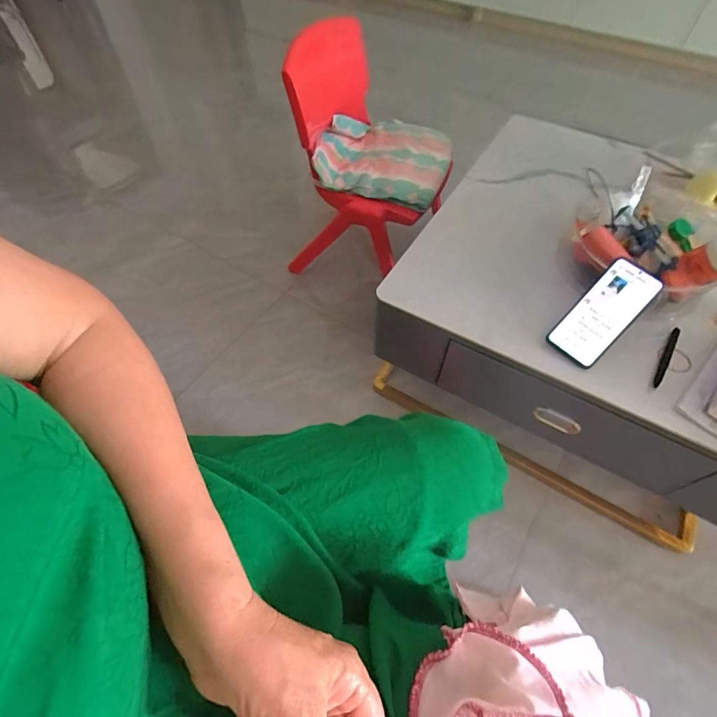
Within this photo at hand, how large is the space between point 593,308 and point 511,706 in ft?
1.722

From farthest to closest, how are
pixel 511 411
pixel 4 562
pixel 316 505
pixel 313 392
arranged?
pixel 313 392 → pixel 511 411 → pixel 316 505 → pixel 4 562

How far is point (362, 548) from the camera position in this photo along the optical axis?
413 mm

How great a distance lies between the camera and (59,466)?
18.9 cm

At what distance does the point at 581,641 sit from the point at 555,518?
579 mm

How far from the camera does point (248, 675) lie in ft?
0.692

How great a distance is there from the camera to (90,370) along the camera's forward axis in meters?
0.261

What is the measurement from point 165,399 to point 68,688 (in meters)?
0.157

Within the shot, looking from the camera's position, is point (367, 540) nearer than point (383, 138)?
Yes

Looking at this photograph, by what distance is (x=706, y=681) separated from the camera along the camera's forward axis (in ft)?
2.287

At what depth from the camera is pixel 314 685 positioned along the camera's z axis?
0.728 ft

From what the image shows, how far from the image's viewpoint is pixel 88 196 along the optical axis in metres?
1.596

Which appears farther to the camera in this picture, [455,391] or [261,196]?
[261,196]

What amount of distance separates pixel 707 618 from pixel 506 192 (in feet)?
2.882

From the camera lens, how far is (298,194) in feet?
4.574

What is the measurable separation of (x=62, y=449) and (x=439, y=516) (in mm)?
328

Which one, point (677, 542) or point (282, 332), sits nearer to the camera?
point (677, 542)

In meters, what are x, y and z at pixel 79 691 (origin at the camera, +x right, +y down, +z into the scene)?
(-0.117, 0.140, 0.173)

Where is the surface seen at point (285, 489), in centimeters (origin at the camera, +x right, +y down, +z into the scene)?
(-6.8, 12.3, 38.2)

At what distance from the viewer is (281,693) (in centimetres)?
21.1

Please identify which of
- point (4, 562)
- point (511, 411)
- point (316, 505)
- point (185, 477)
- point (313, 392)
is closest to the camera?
point (4, 562)

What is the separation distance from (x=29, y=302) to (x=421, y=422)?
0.367 metres

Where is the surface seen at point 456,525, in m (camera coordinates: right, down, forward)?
(0.102, 0.173, 0.424)
